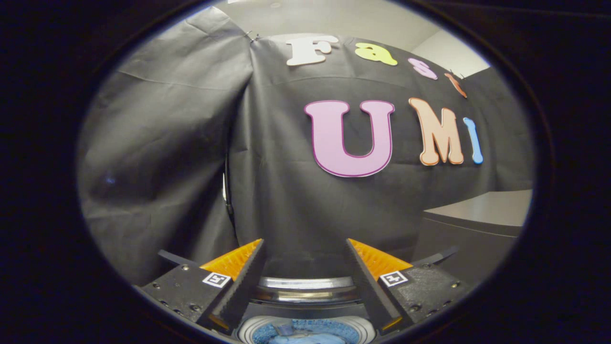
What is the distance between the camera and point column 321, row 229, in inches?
20.0 inches, roughly.

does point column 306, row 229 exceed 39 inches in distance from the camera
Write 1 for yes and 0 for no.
0

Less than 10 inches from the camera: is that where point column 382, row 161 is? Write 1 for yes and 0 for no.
0

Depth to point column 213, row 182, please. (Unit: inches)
Depth: 15.6 inches.

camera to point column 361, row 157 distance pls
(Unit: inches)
Its depth is about 19.1 inches.

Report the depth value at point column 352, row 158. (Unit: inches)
Its depth is about 19.4 inches.

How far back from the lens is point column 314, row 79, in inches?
I'd say 19.0 inches.

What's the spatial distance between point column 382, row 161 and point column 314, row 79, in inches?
It comes to 17.0 inches.

